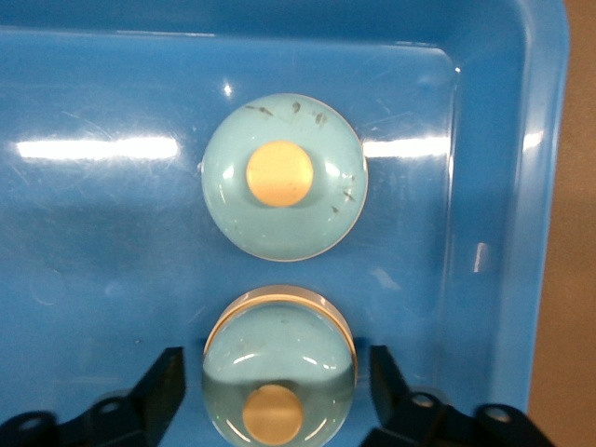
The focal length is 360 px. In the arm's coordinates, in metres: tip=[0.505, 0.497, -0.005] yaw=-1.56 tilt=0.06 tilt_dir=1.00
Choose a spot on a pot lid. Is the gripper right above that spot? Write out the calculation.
Pot lid: at (284, 176)
Where the gripper would land: (276, 356)
Error right in the picture: about 0.009 m
Error up in the picture: about 0.079 m
Picture right, in the arm's axes = (cos(yaw), sin(yaw)) = (cos(-1.56), sin(-1.56)) = (0.011, -1.000)
Picture up, in the arm's axes = (-sin(yaw), cos(yaw)) = (1.000, 0.011)
Move = error right * picture right + error up * picture up = 0.009 * (0.011, -1.000) + 0.079 * (1.000, 0.011) = (0.079, -0.008) m
New position = tip + move = (0.505, 0.497) + (0.079, -0.008) = (0.584, 0.489) m
Length of the move = sqrt(0.079^2 + (-0.008)^2) = 0.079 m
Lined up (within 0.02 m)? 0.079 >= 0.02, so no
